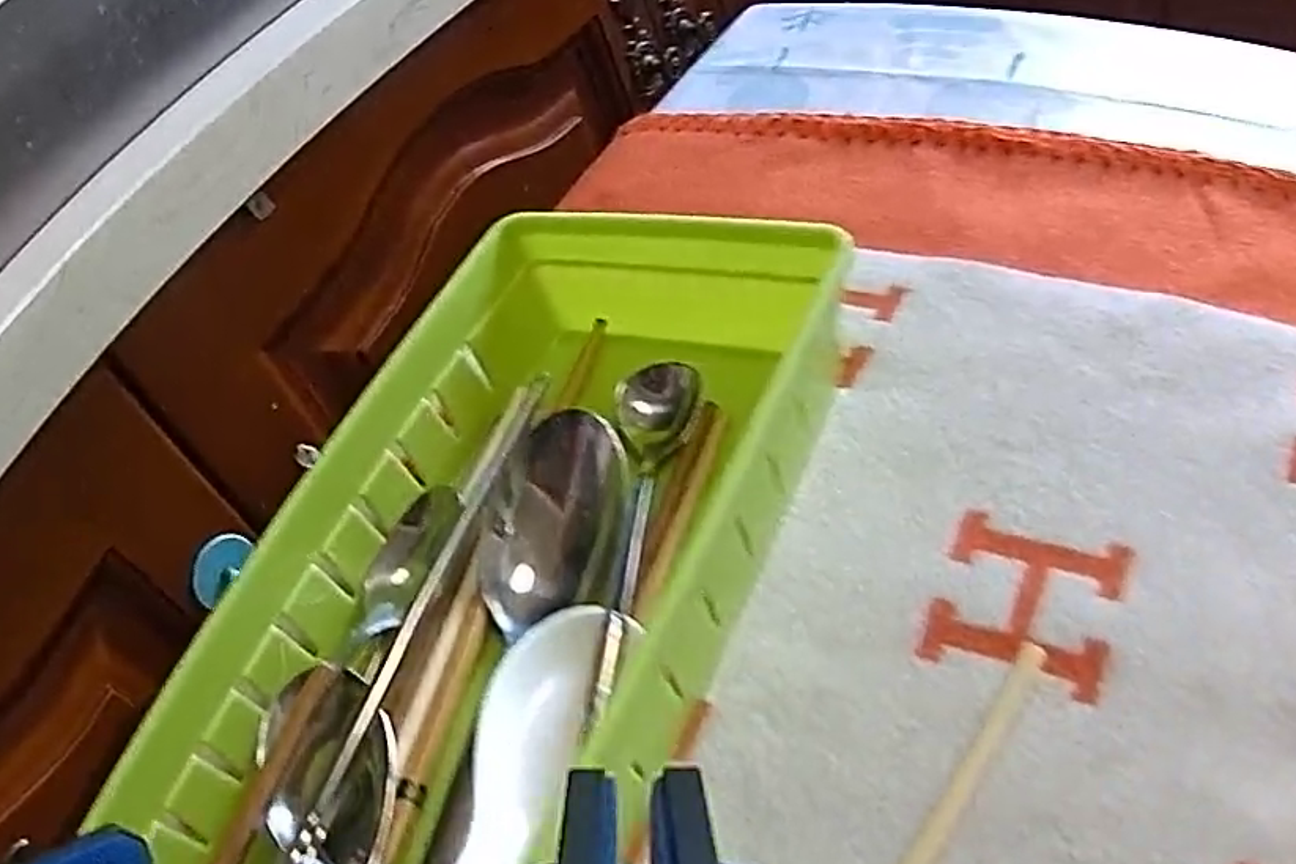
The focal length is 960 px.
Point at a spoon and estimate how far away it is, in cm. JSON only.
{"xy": [542, 545], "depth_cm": 24.6}
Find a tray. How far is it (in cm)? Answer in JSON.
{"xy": [726, 296], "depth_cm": 28.0}
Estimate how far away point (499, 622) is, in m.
0.246
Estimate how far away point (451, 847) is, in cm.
21.0
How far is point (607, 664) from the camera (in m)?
0.220
